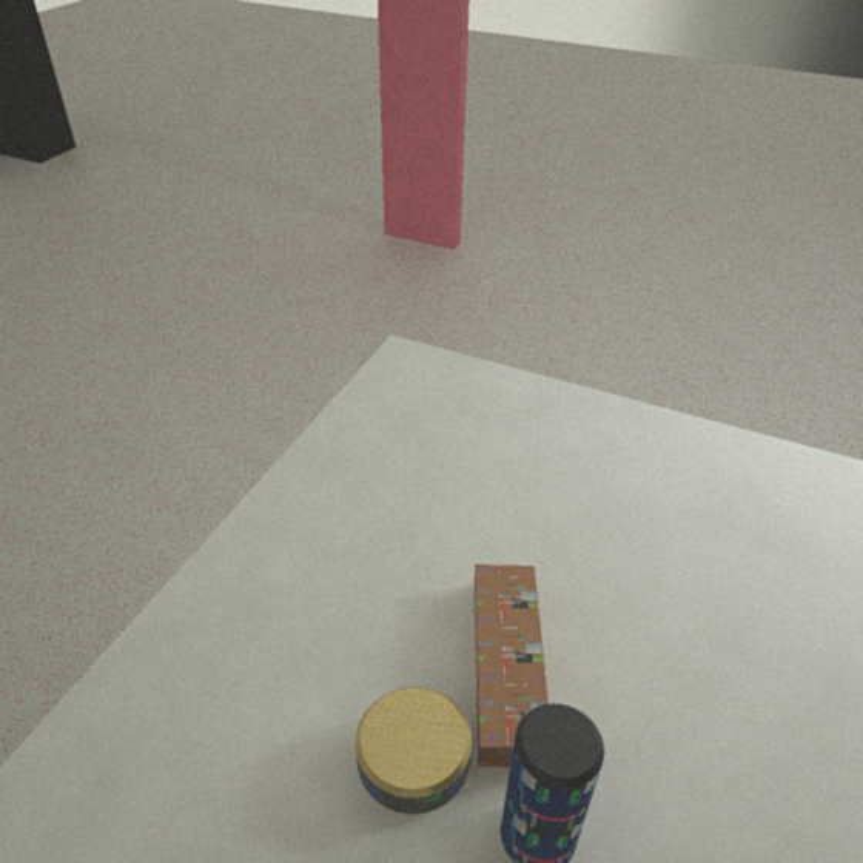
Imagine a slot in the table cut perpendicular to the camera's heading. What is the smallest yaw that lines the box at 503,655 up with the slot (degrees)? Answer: 89
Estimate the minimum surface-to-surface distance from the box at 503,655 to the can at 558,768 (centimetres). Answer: 2.2
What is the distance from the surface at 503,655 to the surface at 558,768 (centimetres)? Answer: 17.8
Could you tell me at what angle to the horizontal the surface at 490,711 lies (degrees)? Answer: 0
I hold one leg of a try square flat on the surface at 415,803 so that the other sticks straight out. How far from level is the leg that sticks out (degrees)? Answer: 1
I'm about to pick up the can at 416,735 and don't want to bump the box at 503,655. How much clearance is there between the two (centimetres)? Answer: 0.6
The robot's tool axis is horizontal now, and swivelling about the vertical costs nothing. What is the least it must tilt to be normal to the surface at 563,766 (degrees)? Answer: 90
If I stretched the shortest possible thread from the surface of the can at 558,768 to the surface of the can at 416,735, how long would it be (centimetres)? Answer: 3.5
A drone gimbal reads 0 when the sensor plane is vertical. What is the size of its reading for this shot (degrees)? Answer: 40
